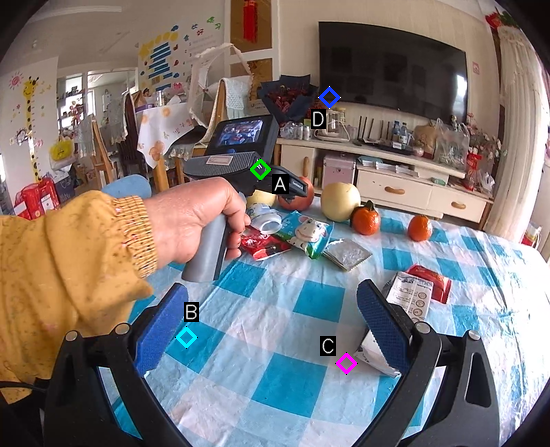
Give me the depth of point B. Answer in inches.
7.6

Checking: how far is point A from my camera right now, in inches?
8.2

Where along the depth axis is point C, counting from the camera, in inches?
6.5

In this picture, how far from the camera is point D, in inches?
52.9

